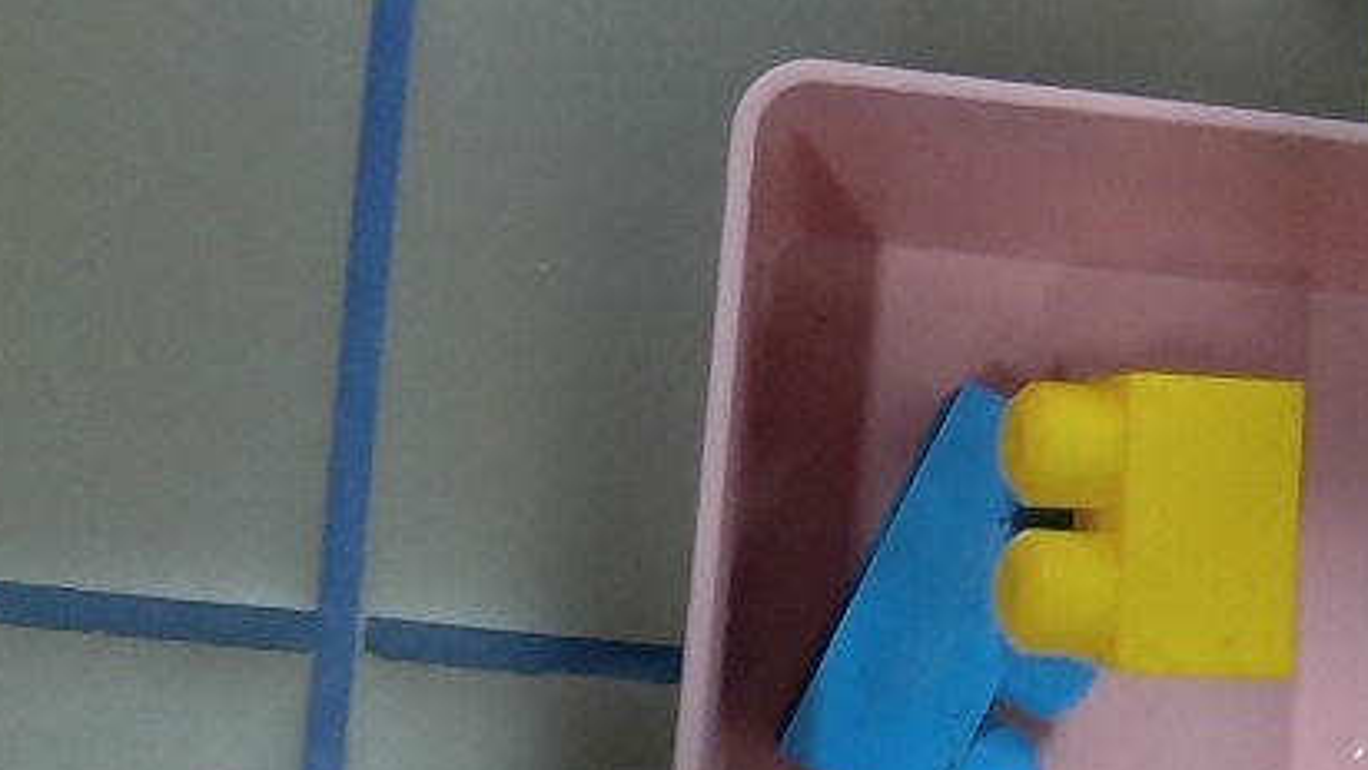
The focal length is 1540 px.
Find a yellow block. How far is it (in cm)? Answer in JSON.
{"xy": [1177, 469], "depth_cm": 31.4}
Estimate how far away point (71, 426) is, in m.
0.390
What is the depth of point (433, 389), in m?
0.392
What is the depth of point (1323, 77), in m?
0.398
